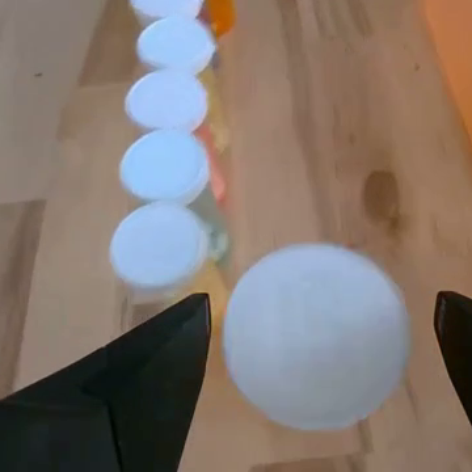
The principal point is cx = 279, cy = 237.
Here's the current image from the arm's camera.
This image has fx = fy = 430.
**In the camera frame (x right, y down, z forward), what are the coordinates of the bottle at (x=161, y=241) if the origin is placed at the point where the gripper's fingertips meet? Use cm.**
(-4.5, -1.7, 0.8)

